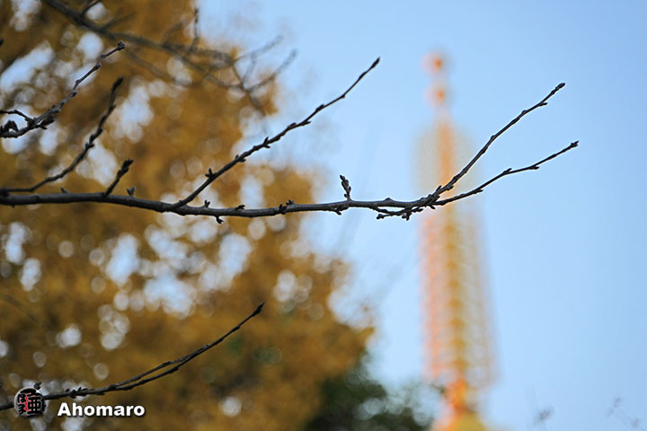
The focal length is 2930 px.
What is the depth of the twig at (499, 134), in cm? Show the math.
Edges: (441, 192), (564, 82)
True size: about 20.9 cm
Apparent size = sqrt((564 - 441)^2 + (192 - 82)^2) = 165 px
Distance = focal length * true size / apparent size = 2930 * 20.9 / 165 = 371.1 cm
